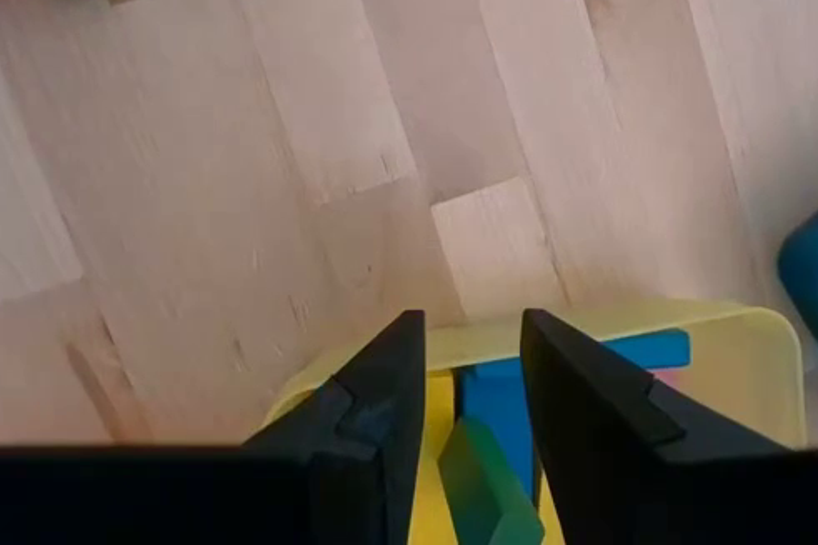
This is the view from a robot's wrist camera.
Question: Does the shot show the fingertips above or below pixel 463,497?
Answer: In the shot, the fingertips are above pixel 463,497.

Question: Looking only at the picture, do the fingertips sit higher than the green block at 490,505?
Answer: Yes.

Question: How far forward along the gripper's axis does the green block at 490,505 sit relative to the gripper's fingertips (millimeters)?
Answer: 28 millimeters or so.

